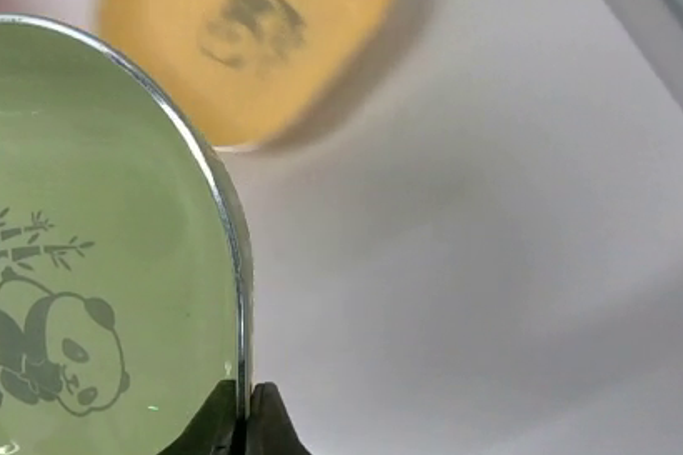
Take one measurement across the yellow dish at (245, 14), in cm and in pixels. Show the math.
Physical size ≈ 14.8 cm
Edges: (99, 32), (372, 32)
Size in pixels = 372 − 99 = 273 px
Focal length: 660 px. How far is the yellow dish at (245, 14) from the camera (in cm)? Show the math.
Depth = focal length × physical size / size in pixels = 660 × 14.8 / 273 = 35.8 cm
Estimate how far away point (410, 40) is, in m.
0.339
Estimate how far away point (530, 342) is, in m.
0.309
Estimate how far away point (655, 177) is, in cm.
29.9
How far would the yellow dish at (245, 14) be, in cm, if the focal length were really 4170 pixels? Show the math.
Depth = focal length × physical size / size in pixels = 4170 × 14.8 / 273 = 226.1 cm
